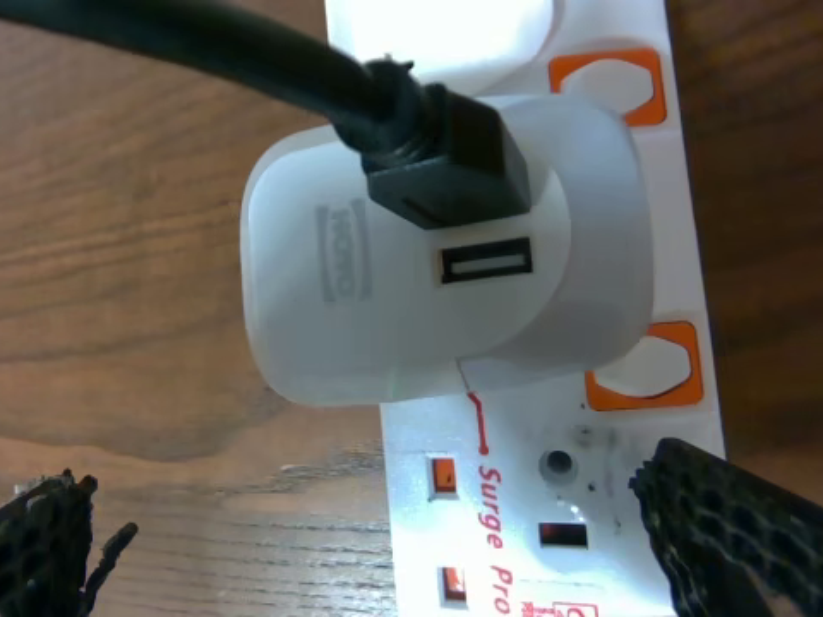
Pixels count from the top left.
distance camera to the white adapter located at (398, 311): 8.4 cm.
the white adapter located at (398, 311) up/down offset (gripper frame): 3.5 cm up.
fingertip-to-white adapter located at (398, 311) lateral offset: 0.8 cm to the right.
